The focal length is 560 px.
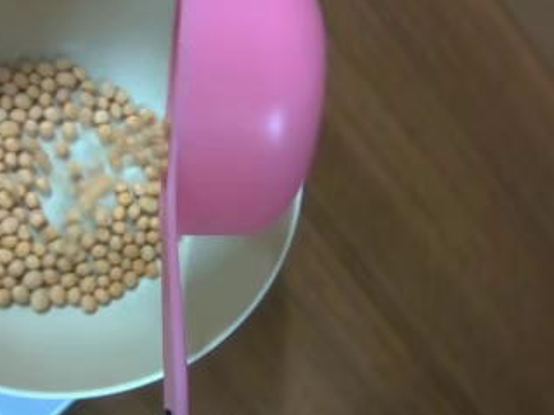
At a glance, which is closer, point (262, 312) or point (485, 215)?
point (262, 312)

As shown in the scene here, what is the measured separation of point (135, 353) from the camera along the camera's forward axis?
194 millimetres

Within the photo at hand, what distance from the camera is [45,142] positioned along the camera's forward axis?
0.225 meters

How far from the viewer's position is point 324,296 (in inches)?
12.75

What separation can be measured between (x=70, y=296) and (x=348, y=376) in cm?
17.0

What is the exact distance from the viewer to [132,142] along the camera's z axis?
0.244 m

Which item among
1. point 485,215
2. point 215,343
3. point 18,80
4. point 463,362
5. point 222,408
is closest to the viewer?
point 215,343

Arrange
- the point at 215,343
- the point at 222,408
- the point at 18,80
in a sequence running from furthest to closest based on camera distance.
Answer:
the point at 222,408, the point at 18,80, the point at 215,343

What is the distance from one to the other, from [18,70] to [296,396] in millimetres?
215

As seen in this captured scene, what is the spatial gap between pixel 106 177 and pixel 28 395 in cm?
10.6

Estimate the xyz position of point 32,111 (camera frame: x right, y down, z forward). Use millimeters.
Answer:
(-102, -40, 224)

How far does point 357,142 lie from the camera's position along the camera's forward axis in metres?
0.356

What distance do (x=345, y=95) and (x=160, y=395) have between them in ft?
0.686

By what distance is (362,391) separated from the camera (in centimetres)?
32.2

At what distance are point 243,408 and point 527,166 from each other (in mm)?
260

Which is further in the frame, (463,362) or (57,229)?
(463,362)

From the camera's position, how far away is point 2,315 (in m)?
0.207

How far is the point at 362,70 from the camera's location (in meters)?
0.369

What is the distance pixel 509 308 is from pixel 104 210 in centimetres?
27.4

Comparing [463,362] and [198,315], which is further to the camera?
[463,362]

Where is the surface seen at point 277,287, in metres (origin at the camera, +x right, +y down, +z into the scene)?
(0.000, 0.045, 0.312)

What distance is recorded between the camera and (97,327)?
21.6 cm

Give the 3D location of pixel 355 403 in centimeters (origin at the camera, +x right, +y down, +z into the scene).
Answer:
(4.3, 11.0, 31.8)
